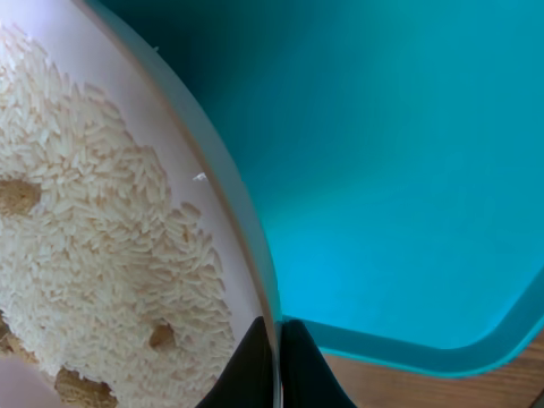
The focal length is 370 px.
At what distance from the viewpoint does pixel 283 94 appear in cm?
19.8

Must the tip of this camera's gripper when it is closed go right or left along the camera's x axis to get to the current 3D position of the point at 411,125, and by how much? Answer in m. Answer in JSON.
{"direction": "right", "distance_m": 0.076}

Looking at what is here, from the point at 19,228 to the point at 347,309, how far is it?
0.215 meters

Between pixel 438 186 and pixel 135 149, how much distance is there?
0.598 ft

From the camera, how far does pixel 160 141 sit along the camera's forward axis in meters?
0.084

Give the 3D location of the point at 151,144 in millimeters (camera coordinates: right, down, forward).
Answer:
(-28, -14, 86)

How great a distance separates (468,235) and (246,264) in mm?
201

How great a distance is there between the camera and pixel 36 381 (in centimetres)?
14.8

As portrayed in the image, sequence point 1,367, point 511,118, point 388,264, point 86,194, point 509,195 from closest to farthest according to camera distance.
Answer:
point 86,194 < point 1,367 < point 511,118 < point 509,195 < point 388,264

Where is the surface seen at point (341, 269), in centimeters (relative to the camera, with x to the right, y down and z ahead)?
(4.8, 4.5, 25.2)

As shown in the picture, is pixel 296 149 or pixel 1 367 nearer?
pixel 1 367

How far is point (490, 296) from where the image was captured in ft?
0.830

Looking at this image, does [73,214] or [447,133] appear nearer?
[73,214]

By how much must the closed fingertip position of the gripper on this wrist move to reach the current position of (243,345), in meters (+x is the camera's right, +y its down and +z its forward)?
(-0.007, -0.005, -0.019)

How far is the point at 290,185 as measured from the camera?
8.82 inches

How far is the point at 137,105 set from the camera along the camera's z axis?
8.3 cm

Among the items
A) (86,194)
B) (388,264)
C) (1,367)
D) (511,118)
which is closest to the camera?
(86,194)

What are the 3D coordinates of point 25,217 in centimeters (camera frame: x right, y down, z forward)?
(-7.7, 0.4, 11.6)

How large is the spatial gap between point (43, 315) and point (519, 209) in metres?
0.249

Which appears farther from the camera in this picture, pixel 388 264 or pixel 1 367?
pixel 388 264

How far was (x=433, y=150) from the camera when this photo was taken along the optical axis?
0.205m

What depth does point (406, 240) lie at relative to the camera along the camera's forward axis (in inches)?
9.30

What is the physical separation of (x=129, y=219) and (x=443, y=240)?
0.202 metres

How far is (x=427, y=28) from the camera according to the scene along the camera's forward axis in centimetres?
17.6

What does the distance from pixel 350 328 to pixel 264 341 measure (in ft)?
0.723

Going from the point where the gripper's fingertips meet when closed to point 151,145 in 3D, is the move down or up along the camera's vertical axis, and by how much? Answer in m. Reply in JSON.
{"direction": "up", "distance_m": 0.047}

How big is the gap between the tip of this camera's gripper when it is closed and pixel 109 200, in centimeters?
5.6
